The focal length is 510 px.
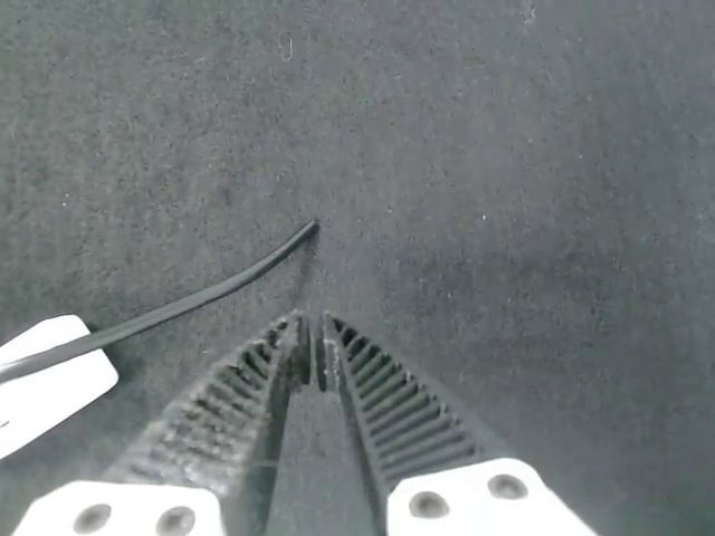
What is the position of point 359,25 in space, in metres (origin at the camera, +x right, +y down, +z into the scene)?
(0.003, -0.094, 0.202)

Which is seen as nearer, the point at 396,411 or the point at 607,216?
the point at 396,411

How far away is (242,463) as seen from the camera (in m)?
0.082

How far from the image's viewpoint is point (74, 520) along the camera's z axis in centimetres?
7.0

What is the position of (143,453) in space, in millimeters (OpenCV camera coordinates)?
(-34, 32, 84)

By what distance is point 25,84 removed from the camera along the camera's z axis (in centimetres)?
19.5

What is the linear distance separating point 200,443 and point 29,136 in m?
0.162

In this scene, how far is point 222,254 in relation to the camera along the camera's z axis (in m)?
0.186

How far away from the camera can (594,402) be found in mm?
179

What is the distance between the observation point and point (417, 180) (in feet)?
0.630

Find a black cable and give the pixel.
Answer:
[200, 295]

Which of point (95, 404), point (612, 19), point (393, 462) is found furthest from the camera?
point (612, 19)

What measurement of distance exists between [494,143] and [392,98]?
0.140ft

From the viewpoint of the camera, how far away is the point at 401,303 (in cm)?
18.4

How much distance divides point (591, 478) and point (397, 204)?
0.117 meters

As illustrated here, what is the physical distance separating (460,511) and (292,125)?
6.09 inches

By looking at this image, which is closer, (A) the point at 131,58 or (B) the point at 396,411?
(B) the point at 396,411

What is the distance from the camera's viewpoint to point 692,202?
192 millimetres
